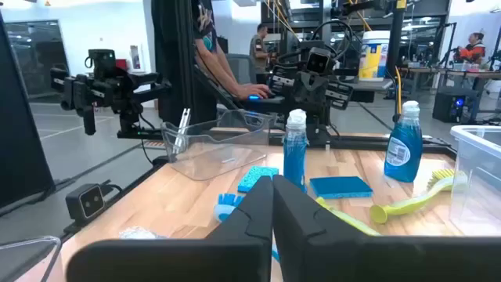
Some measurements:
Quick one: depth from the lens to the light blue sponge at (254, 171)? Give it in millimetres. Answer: I'd estimate 565 mm.
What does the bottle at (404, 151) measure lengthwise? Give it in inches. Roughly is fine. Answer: About 7 in, I think.
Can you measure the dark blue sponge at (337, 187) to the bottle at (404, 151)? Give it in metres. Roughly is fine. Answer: 0.17 m or so.
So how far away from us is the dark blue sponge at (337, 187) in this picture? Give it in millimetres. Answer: Its depth is about 494 mm.
